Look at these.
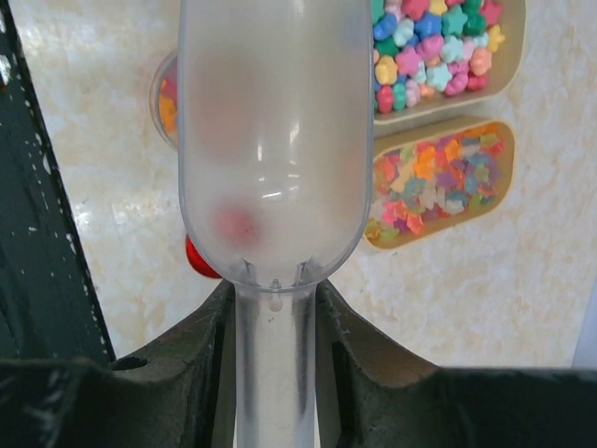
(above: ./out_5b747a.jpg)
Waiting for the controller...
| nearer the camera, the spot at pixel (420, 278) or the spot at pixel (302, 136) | The spot at pixel (302, 136) |
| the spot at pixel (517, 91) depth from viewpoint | 44.9 centimetres |
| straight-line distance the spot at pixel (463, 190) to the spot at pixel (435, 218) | 4.2 centimetres |
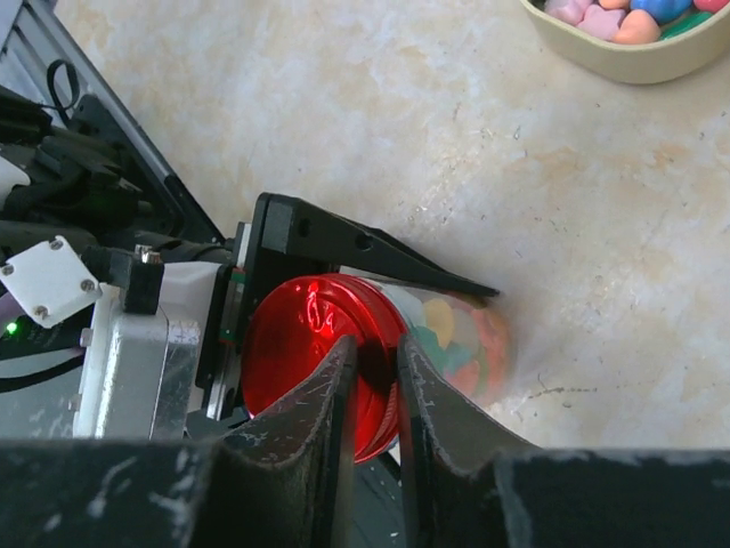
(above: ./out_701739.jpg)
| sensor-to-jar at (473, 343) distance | 20.8 centimetres |
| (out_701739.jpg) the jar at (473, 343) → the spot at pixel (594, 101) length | 13.4 centimetres |
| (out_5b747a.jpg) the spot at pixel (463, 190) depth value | 43.1 centimetres |
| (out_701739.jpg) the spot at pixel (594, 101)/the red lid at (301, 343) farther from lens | The spot at pixel (594, 101) |
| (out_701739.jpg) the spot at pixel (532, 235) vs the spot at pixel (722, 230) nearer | The spot at pixel (722, 230) |
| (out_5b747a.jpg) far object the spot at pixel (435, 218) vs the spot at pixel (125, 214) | The spot at pixel (435, 218) |
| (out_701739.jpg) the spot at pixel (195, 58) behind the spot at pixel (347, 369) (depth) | 29.1 centimetres |
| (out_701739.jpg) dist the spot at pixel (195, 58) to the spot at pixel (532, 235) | 31.4 centimetres |
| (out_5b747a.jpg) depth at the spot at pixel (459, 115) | 42.5 centimetres |
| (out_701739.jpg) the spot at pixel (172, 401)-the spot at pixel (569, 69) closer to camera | The spot at pixel (172, 401) |
